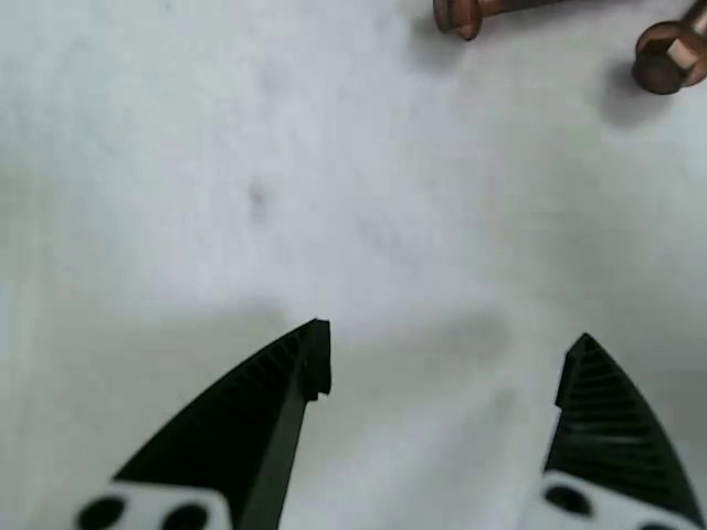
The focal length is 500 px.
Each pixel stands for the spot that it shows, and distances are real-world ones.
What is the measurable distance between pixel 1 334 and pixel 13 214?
0.035m

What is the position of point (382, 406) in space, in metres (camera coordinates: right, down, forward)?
(0.008, 0.039, 0.137)

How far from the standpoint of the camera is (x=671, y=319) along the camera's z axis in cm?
13.6

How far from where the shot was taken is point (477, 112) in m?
0.146

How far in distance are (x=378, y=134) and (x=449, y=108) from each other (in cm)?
2.2

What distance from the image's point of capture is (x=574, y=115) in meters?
0.144

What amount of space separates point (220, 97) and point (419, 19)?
0.210 feet

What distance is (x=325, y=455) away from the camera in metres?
0.136

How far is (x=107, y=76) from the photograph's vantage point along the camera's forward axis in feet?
0.500

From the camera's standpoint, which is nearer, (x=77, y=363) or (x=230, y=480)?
(x=230, y=480)

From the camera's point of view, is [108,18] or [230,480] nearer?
[230,480]

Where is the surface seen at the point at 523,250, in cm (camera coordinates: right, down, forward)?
(4.8, -0.4, 14.0)

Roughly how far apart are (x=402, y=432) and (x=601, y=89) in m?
0.113

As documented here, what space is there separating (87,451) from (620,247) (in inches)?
6.23

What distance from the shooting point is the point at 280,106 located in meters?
0.149

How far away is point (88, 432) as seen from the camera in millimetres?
140

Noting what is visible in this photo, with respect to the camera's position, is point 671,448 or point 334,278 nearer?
point 671,448

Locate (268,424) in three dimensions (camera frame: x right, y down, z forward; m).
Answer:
(-0.016, 0.030, 0.094)

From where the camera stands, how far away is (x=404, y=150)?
0.476ft

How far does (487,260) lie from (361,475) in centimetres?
6.8

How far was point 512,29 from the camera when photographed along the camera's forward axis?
0.148 meters
